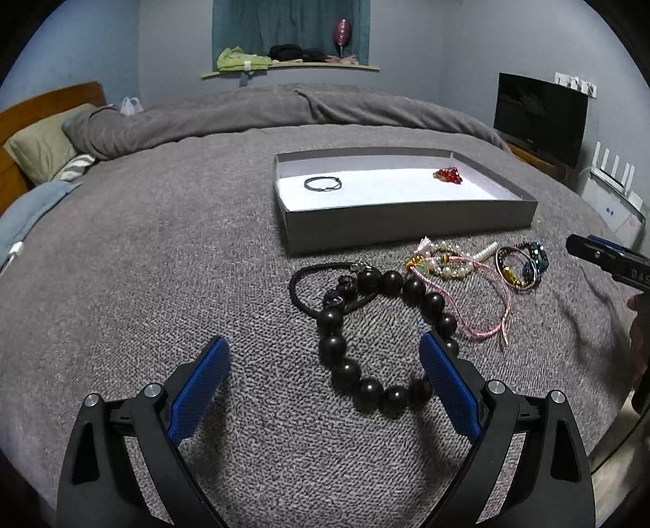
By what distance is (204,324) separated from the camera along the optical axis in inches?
5.22

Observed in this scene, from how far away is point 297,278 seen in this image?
0.533ft

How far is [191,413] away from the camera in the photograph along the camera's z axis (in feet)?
0.219

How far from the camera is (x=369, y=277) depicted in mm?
153

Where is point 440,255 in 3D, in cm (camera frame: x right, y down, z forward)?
(9.0, -1.0, 18.2)

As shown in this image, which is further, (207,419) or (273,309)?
(273,309)

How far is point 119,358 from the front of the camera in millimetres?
106

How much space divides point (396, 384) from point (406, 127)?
834 millimetres

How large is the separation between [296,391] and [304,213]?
0.111 meters

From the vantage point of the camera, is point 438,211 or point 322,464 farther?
point 438,211

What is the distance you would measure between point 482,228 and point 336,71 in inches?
92.44

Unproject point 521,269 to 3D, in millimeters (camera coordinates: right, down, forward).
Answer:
(178, 1, 177)

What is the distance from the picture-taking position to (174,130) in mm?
657

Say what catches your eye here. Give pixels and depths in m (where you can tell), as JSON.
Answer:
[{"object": "black elastic hair tie", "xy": [309, 284]}, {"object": "thin dark ring bracelet", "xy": [323, 184]}, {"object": "white floor", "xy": [386, 189], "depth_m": 0.290}, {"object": "grey woven bedspread", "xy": [163, 252], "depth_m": 0.197}]

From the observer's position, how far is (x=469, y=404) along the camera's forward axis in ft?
0.201

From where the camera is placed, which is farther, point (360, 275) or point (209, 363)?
point (360, 275)

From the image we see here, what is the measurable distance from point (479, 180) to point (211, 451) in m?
0.427

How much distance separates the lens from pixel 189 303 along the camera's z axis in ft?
0.478
